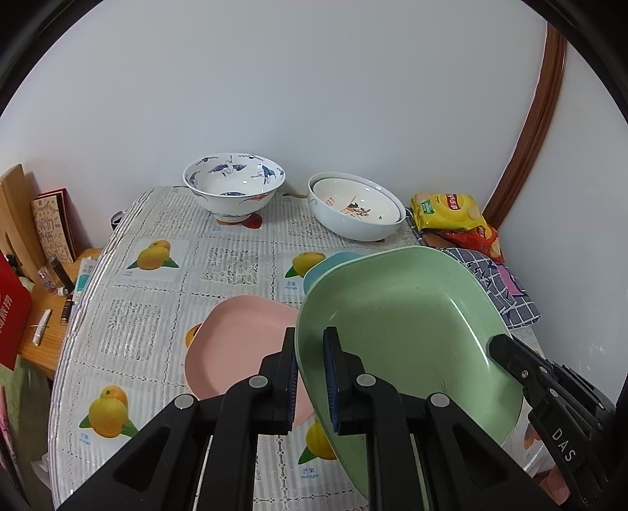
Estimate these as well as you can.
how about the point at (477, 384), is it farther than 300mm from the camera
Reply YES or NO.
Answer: NO
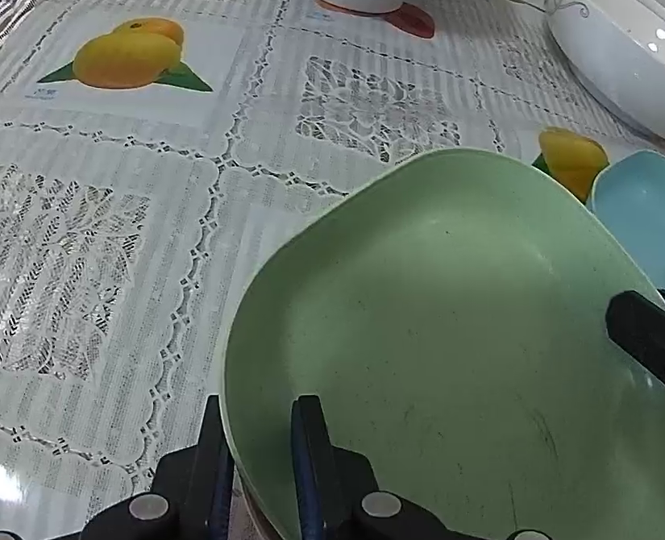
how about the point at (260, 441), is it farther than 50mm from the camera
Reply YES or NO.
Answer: YES
